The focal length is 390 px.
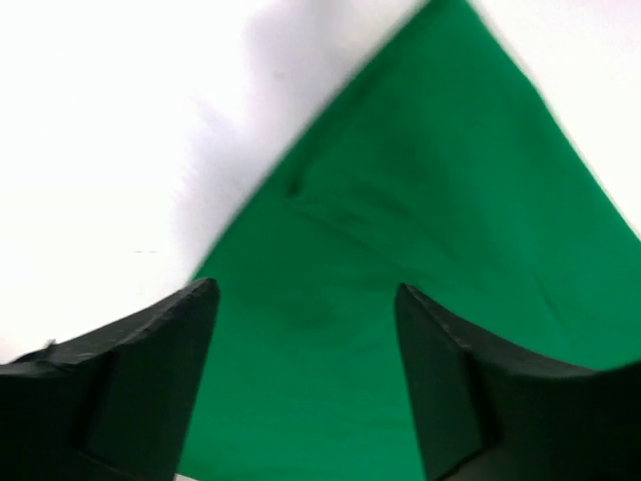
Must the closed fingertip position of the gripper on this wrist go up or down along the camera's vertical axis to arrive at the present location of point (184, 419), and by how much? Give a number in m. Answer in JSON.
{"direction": "down", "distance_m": 0.037}

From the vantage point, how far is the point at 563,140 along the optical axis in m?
0.198

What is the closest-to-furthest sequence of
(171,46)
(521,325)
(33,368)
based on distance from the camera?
(33,368) → (171,46) → (521,325)

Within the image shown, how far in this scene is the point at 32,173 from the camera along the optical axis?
190 millimetres

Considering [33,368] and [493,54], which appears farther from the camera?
[493,54]

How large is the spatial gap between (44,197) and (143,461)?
0.161m

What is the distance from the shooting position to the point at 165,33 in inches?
6.49

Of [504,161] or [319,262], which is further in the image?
[319,262]

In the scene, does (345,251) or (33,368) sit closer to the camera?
(33,368)

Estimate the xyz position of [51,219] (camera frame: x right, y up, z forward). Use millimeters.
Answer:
(-140, 13, 202)

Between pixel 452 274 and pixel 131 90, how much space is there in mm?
193

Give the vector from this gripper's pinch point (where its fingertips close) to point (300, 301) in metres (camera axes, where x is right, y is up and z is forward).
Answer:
(-0.006, -0.018, 0.089)

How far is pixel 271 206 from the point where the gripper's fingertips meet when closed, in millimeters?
70

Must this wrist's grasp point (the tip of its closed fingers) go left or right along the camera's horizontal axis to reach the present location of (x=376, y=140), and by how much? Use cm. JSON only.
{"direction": "right", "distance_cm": 3.3}

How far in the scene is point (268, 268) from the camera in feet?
0.738

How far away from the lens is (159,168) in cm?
19.3

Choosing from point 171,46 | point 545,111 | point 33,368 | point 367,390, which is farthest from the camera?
point 367,390

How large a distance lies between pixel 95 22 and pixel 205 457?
0.970ft

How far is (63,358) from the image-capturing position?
75 mm

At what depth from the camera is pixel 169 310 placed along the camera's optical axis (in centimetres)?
10.9

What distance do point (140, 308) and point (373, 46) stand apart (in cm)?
19.1

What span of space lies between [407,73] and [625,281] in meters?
0.190

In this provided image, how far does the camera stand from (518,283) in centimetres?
23.6

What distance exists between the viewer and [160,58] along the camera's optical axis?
0.556 ft

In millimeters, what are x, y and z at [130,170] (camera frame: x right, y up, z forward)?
(-94, 36, 193)

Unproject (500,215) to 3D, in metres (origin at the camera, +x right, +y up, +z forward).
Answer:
(0.097, 0.015, 0.212)

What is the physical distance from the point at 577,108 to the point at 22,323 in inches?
12.95
